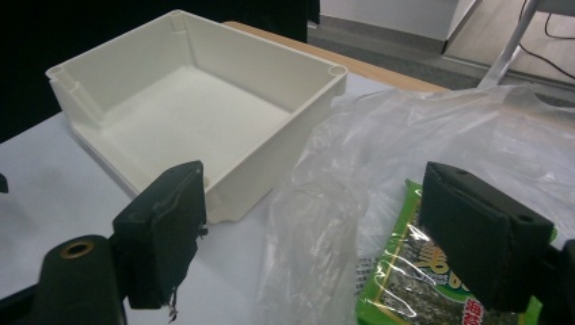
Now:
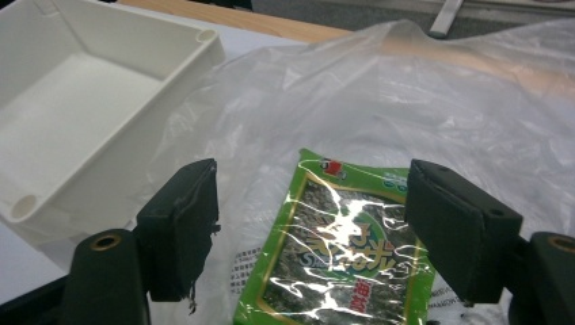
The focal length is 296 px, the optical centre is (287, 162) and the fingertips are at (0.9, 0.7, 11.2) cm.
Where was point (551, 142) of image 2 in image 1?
out of view
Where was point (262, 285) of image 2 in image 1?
[379, 289]
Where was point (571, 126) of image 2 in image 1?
out of view
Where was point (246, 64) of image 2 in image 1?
[377, 99]
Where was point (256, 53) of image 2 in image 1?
[388, 92]
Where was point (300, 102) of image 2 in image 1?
[420, 138]
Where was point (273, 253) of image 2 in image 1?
[388, 264]
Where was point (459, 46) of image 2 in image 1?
[570, 113]
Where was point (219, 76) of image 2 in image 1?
[353, 106]
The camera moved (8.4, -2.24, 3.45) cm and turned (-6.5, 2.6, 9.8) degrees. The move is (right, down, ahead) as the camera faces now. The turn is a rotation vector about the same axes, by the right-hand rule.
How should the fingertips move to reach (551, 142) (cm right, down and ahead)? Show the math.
Same point in image 1: out of view, so can't triangulate
Estimated depth: about 18.0 cm
Right of the camera: about 16.3 cm
Down from the camera: about -1.2 cm
From the fingertips = (right, down, depth) - fingertips = (16.3, -1.2, 18.0) - (0.9, 0.7, 11.2) = (15.4, -1.9, 6.8) cm
Would closing now pinch that exact spot? no
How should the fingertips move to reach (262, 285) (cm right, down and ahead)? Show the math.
Same point in image 1: (379, 289)
Lens distortion: small
With the camera's turn undone = (379, 289) rotated by (6.5, -2.6, -9.8) degrees = (378, 234)
Parallax in x = 378 - 262 = 116 px
Pixels from centre = 378 - 287 = 91 px
Depth = (focal length * move right - pixels from centre * move ahead) / parallax = (296 * 8.4 - 91 * 3.45) / 116 = (2486.4 - 313.95) / 116 = 2172.45 / 116 = 18.7 cm
Right of the camera = (x - centre x) * depth / focal length = (262 - 287) * 18.7 / 296 = -1.6 cm
Down from the camera = (y - centre y) * depth / focal length = (285 - 162) * 18.7 / 296 = 7.8 cm
From the fingertips = (right, down, depth) - fingertips = (-1.6, 7.8, 18.7) - (0.9, 0.7, 11.2) = (-2.5, 7.1, 7.5) cm
Would closing now pinch that exact spot? no
